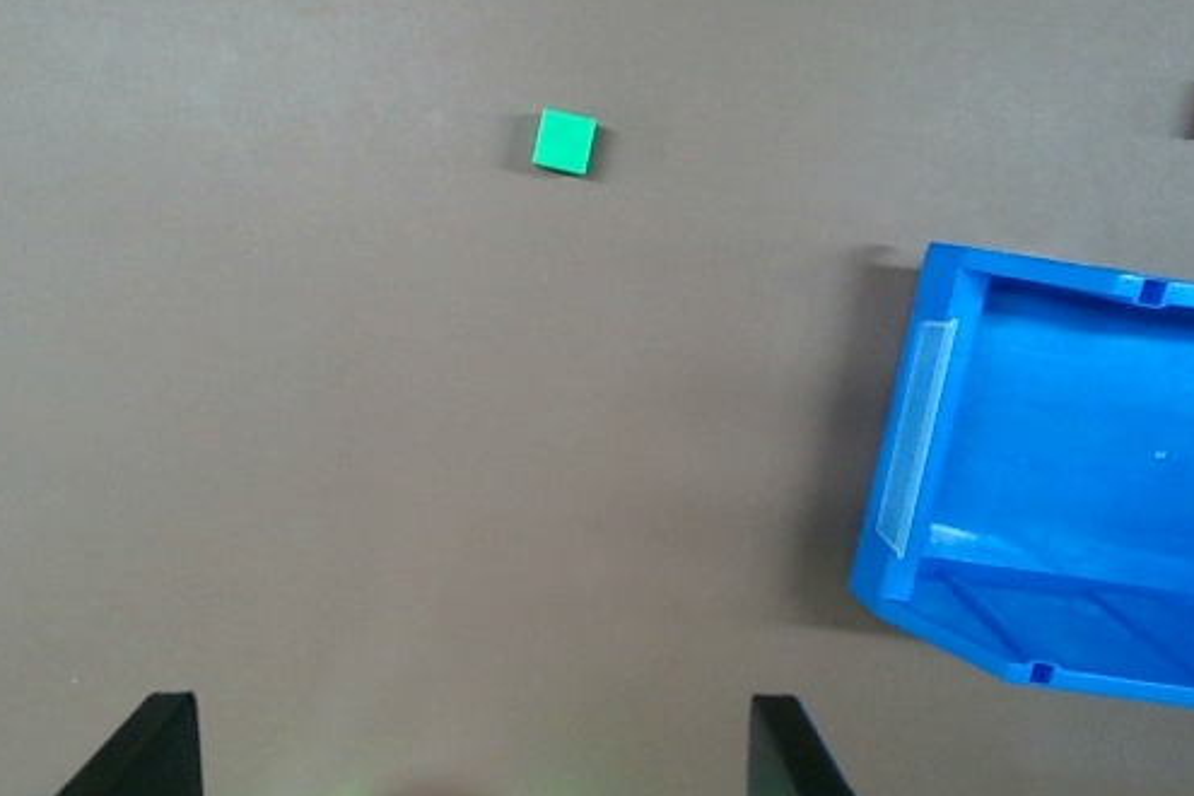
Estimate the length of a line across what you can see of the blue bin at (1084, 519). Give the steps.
Real span ≈ 24.1 cm
Opposite edges: (1070, 687), (1133, 272)
Span in the image = √((1133 - 1070)² + (687 - 272)²) = 420 px
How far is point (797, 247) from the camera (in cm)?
63.7
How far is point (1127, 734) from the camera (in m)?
0.70
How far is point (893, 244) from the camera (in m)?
0.63
